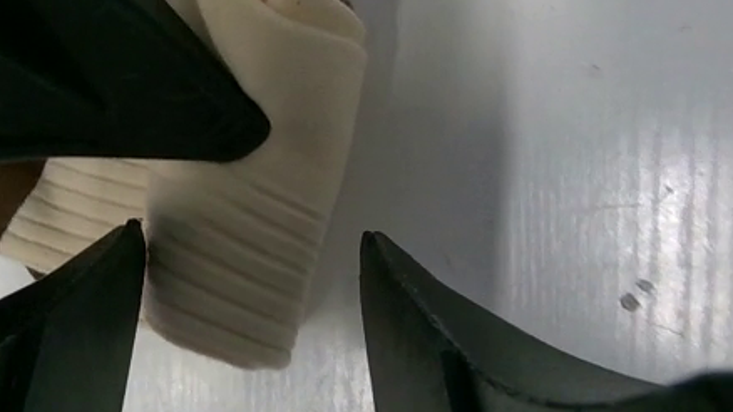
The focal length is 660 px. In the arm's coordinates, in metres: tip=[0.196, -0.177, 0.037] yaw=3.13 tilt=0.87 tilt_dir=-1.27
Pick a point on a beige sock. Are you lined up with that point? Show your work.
Beige sock: pixel (236, 228)
Spot straight below the gripper: (251, 242)
Offset right in the image: about -0.002 m
Offset up in the image: about 0.003 m
Image right, in the arm's axes = (cos(yaw), sin(yaw)) = (cos(3.13), sin(3.13)) = (-1.000, 0.012)
Image up, in the arm's axes = (-sin(yaw), cos(yaw)) = (-0.012, -1.000)
Move = offset right * image right + offset up * image up = -0.002 * (-1.000, 0.012) + 0.003 * (-0.012, -1.000) = (0.002, -0.003) m
Target = tip + move = (0.196, -0.177) + (0.002, -0.003) = (0.198, -0.180) m
Length of the move = sqrt(0.002^2 + (-0.003)^2) = 0.004 m
Lined up (within 0.02 m)? 0.004 < 0.02, so yes
